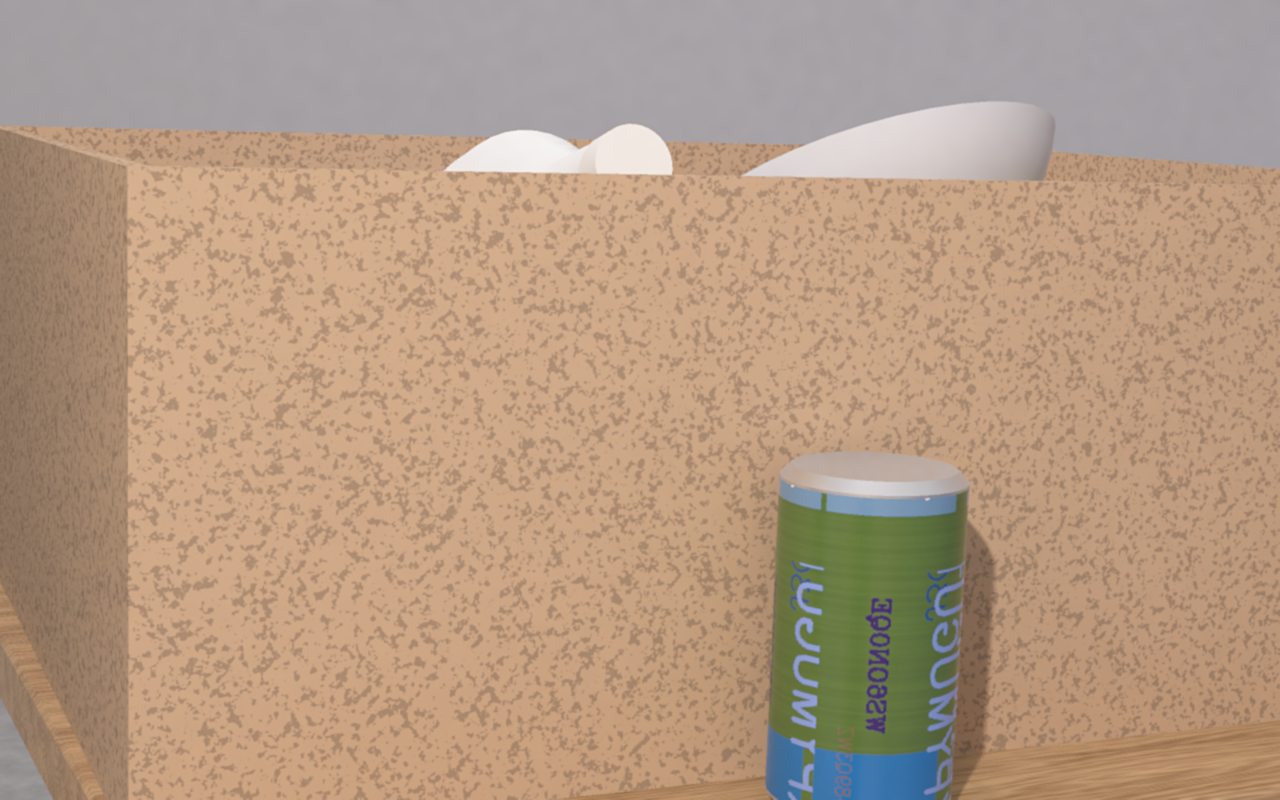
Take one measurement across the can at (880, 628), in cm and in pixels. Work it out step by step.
True size ~ 6.5 cm
Edge pixels: (772, 623), (960, 632)
Size in the image = sqrt((960 - 772)**2 + (632 - 623)**2) = 188 px
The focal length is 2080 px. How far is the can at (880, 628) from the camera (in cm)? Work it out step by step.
Depth = focal length * true size / size in the image = 2080 * 6.5 / 188 = 71.9 cm
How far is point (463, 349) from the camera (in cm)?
69.7
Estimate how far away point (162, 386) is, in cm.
65.9
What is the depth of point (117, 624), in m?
0.69
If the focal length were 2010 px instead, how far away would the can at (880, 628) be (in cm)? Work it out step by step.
Depth = focal length * true size / size in the image = 2010 * 6.5 / 188 = 69.5 cm
